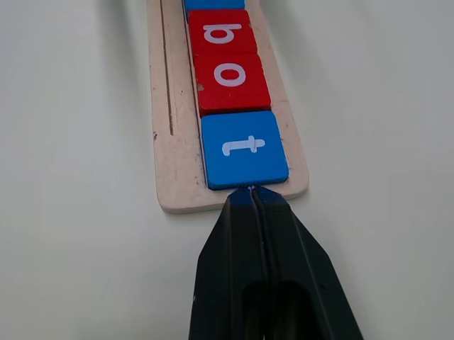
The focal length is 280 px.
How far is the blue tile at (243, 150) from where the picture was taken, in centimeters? 11.6 centimetres
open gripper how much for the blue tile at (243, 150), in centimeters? 3.3 centimetres
